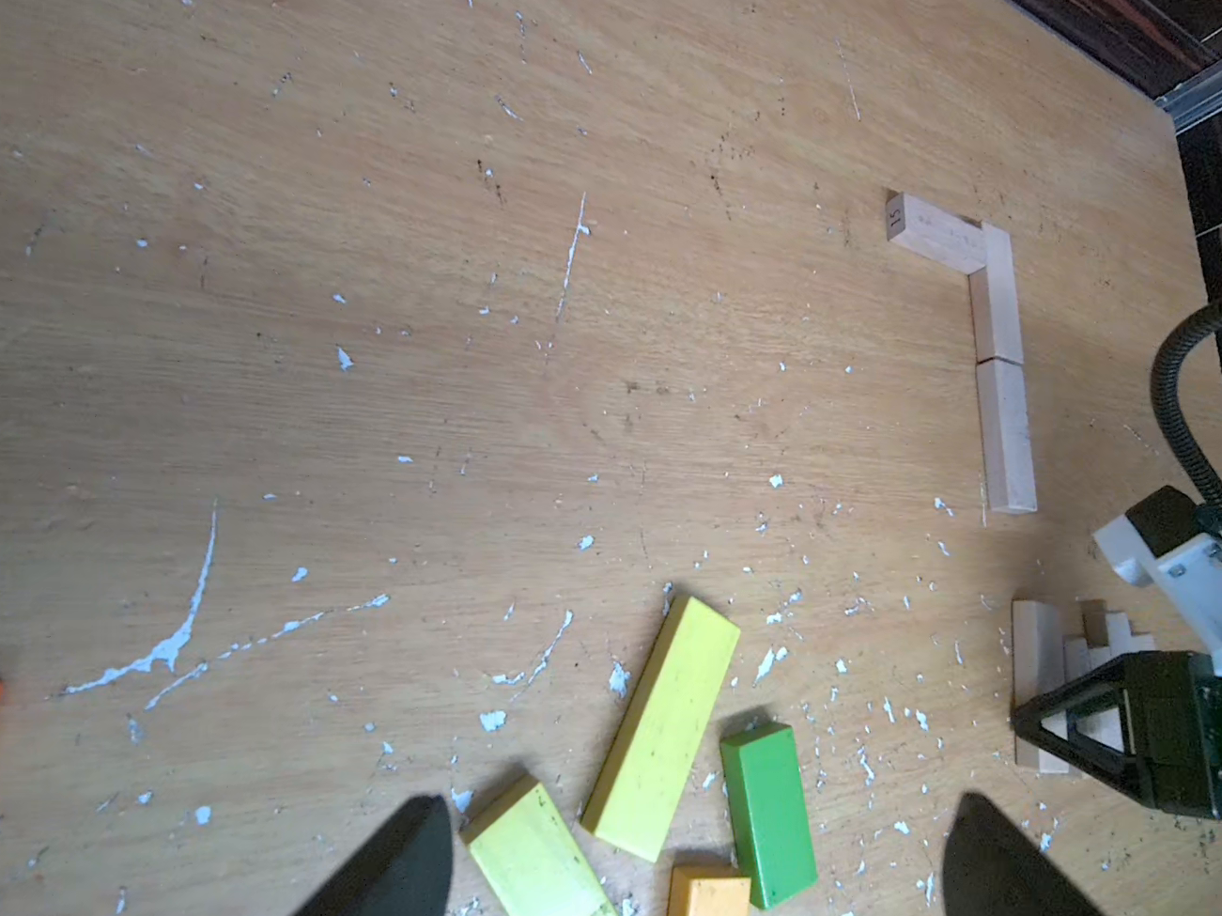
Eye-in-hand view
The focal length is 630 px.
How wide must the gripper open to fit around the green block seen at (768,810)? Tell me briefly.
Looks like 0.033 meters.

How distant is the yellow block seen at (662,726) from the green block seen at (768,810)? Answer in a sentence.
That's roughly 0.060 meters.

Camera distance of the yellow block seen at (662,726)? Tell me briefly.
0.246 meters.

